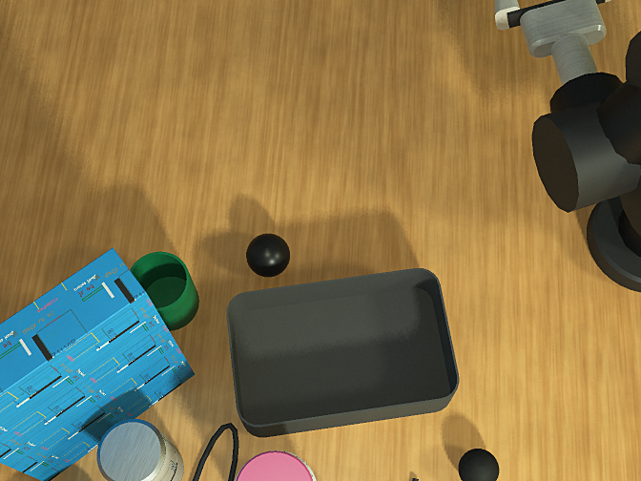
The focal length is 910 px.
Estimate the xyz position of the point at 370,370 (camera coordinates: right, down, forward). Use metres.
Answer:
(0.056, 0.146, 1.013)

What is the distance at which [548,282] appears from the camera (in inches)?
41.42

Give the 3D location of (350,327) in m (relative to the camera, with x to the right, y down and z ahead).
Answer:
(0.034, 0.099, 1.032)

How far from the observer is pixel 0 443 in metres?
0.801

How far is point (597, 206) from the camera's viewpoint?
3.450 ft

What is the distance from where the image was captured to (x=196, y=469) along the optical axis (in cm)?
97.8

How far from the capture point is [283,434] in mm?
990

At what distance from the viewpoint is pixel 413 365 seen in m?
1.014

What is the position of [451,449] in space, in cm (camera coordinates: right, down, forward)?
(14.2, 22.7, 98.2)

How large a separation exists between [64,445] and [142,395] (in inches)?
3.61

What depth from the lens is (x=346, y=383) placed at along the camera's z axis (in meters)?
1.008

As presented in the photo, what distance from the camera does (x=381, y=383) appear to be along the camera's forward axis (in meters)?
1.007

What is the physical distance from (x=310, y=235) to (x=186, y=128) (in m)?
0.213

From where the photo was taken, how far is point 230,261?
3.502 feet

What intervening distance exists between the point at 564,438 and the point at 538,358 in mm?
92
